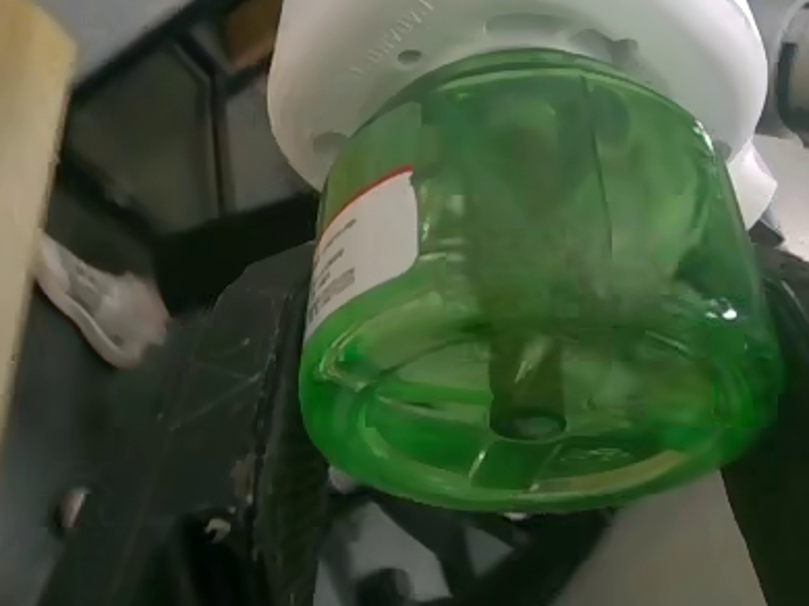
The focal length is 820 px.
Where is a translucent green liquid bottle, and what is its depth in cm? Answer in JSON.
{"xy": [540, 335], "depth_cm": 6.2}
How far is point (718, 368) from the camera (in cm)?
6.7
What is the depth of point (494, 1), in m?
0.083
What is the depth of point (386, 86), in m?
0.089
